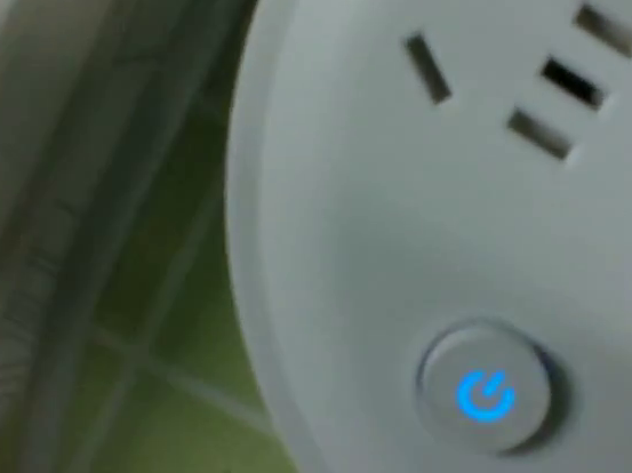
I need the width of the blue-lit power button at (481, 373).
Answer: The blue-lit power button at (481, 373): about 1.5 cm.
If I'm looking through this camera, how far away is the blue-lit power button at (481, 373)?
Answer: It's 11.8 cm away.
